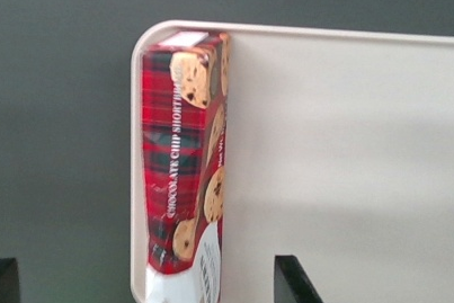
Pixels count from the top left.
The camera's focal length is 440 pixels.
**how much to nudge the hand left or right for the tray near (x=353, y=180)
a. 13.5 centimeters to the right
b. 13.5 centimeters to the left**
a. 13.5 centimeters to the right

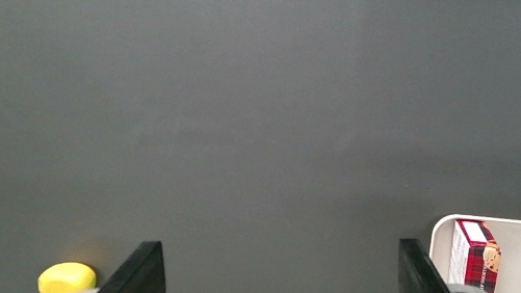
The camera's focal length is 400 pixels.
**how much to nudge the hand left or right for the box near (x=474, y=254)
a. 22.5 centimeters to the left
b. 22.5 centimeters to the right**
b. 22.5 centimeters to the right

